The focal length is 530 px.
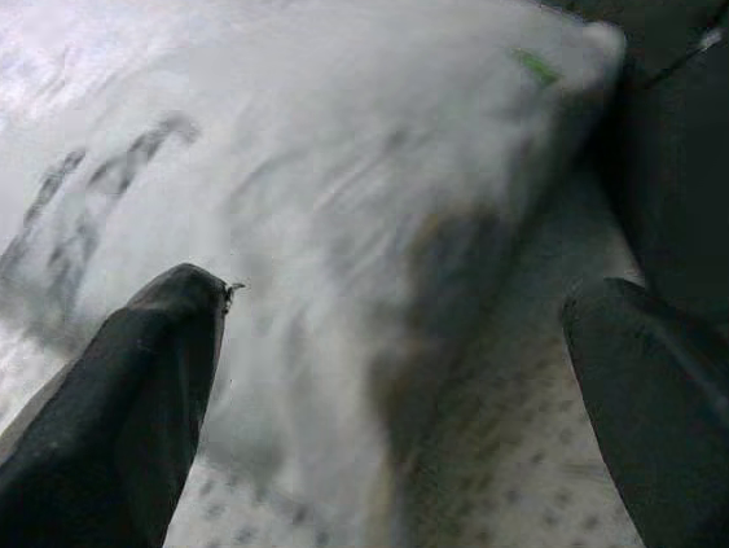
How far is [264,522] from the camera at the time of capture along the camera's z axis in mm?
281

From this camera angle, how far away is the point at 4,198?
296 millimetres

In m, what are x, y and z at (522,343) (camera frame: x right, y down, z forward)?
(0.113, 0.050, 0.380)

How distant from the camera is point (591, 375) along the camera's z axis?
0.09 meters

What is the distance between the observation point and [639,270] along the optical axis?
0.44m

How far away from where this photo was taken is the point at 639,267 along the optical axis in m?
0.44

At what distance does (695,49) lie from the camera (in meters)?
0.41

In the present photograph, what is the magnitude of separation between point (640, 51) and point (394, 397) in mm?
446

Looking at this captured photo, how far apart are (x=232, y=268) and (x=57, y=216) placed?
111 millimetres

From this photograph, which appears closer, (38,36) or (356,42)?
(356,42)

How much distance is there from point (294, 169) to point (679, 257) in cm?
29.7

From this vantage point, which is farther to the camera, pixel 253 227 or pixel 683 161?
pixel 683 161

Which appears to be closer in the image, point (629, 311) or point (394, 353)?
point (629, 311)

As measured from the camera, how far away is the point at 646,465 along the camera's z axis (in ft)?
0.25

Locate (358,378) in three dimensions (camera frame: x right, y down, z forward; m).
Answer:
(-0.003, 0.043, 0.218)

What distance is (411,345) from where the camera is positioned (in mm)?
242

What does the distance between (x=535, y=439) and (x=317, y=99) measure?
0.795 feet
